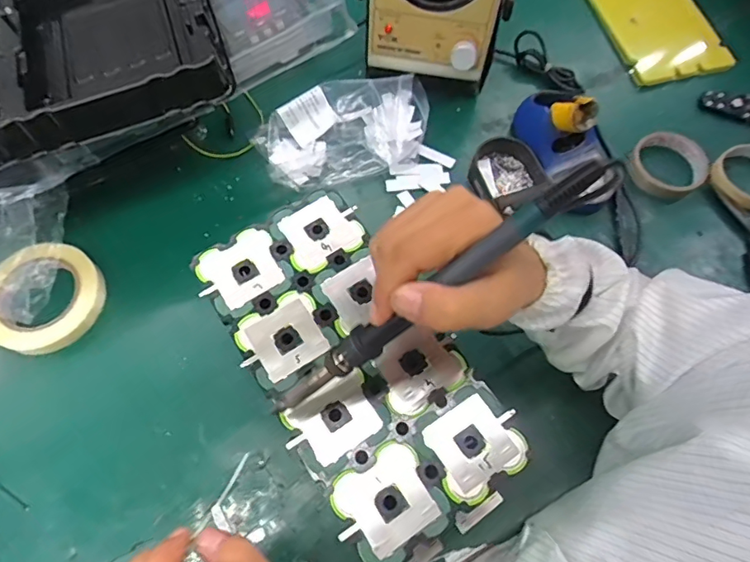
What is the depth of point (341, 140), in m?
0.582
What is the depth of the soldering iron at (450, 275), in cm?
27.7
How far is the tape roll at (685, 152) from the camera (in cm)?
62.2
